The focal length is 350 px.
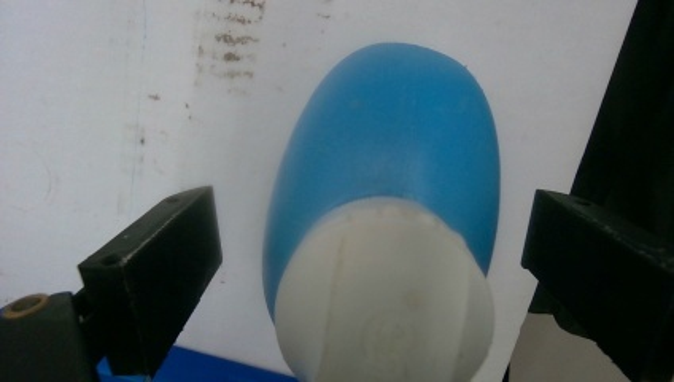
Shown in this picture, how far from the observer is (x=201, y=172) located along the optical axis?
0.793 ft

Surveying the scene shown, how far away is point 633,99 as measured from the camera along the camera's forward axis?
0.332m

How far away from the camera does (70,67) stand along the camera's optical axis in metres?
0.234

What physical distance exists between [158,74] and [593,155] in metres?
0.432

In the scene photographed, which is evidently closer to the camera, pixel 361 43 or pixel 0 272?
pixel 361 43

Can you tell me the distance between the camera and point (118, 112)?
237 mm

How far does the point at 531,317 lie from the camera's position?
94.2 cm

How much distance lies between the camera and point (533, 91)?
0.720 ft

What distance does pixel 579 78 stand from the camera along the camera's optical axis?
217 mm

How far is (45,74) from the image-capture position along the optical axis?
235mm

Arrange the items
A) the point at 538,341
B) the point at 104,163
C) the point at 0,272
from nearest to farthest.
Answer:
1. the point at 104,163
2. the point at 0,272
3. the point at 538,341

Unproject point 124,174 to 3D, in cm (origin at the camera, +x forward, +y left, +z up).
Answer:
(24.5, 15.2, 1.2)

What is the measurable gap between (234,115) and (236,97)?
12 mm

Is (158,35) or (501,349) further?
(501,349)

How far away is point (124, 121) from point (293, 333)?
0.804 feet

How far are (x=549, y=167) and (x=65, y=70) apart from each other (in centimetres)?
33.3

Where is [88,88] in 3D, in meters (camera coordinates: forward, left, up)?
(0.236, 0.172, 0.071)
